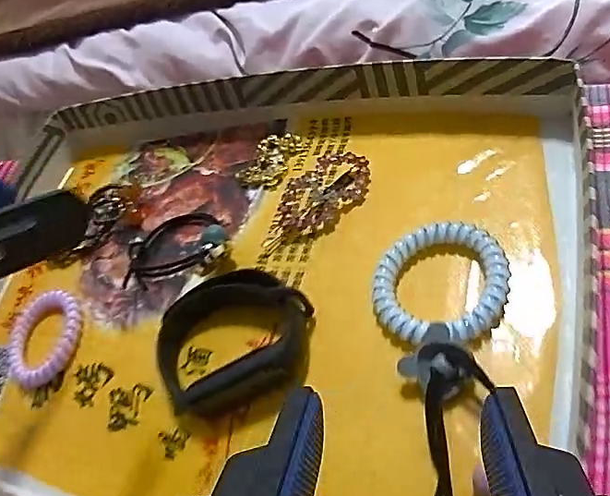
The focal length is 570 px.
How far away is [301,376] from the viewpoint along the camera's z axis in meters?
0.214

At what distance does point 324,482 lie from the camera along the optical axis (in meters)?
0.187

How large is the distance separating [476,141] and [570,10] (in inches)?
8.62

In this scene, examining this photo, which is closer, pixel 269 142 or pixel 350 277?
pixel 350 277

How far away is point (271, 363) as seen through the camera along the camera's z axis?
0.202m

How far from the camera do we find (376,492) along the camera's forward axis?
179mm

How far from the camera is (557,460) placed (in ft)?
0.282

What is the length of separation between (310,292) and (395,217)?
0.162ft

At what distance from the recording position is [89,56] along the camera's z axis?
0.587m

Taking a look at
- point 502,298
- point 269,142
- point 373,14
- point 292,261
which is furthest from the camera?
point 373,14

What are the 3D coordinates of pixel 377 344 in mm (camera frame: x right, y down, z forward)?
(27, 37, 211)

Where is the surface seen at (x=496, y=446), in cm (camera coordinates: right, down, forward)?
(3.5, 3.7, 9.8)

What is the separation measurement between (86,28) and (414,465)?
2.037ft

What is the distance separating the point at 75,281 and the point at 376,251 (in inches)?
6.58

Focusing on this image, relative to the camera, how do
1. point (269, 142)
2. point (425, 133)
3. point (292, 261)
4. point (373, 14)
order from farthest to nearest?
point (373, 14), point (269, 142), point (425, 133), point (292, 261)

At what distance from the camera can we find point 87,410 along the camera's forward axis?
0.789ft

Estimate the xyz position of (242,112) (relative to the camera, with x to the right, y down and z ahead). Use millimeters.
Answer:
(-37, -76, 315)

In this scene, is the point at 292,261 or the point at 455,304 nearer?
the point at 455,304

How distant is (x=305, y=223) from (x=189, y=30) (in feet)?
1.238

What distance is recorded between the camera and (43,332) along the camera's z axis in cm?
28.0

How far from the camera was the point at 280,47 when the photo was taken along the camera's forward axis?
19.38 inches

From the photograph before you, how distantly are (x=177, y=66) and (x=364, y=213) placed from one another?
370 millimetres

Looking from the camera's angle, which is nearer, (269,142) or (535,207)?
(535,207)
